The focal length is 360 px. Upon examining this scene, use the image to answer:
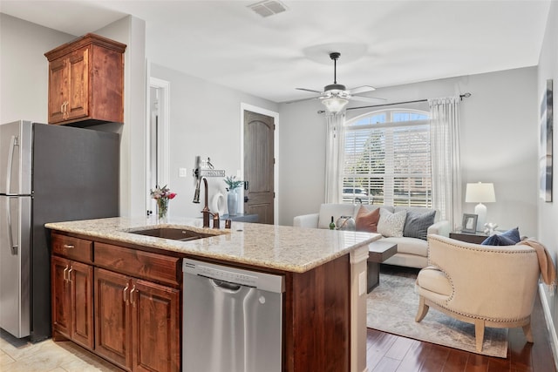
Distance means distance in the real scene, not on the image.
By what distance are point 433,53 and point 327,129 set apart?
92.9 inches

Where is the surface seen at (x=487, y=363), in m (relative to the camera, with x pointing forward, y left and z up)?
(2.42, -1.41, -1.20)

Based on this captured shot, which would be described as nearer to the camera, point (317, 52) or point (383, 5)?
point (383, 5)

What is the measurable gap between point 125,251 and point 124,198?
1198 mm

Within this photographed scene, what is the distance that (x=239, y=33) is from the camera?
11.6ft

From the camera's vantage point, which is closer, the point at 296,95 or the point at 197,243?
the point at 197,243

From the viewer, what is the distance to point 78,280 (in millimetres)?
2479

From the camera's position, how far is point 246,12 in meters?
3.10

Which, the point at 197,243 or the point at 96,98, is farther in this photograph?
the point at 96,98

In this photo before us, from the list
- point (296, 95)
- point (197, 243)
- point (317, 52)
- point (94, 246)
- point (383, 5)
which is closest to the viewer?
point (197, 243)

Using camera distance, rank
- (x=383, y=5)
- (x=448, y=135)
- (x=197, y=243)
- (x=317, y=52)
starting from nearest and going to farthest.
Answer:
(x=197, y=243), (x=383, y=5), (x=317, y=52), (x=448, y=135)

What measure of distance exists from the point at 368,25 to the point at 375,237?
2176 millimetres

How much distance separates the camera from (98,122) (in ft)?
10.9

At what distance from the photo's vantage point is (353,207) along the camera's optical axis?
5.65 m

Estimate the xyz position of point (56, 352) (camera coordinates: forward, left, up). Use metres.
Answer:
(2.56, 1.59, -1.19)

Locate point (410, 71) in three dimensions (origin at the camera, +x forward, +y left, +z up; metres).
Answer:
(4.81, -1.77, 1.54)

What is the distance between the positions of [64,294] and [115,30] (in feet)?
7.67

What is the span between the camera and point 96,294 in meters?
2.34

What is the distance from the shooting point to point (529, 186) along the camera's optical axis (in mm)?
4574

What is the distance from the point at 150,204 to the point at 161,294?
8.68ft

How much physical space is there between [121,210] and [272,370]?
7.43ft

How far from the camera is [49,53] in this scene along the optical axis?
3334mm

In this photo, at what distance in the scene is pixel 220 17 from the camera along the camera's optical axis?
10.5 ft
